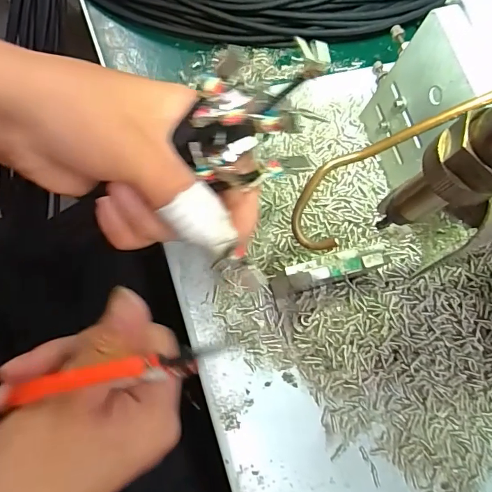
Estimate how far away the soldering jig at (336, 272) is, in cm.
20.7
